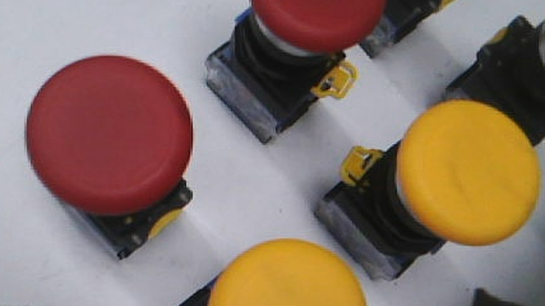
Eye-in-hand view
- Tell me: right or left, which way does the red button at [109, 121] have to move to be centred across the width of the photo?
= right
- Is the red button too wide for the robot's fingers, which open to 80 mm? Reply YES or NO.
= NO
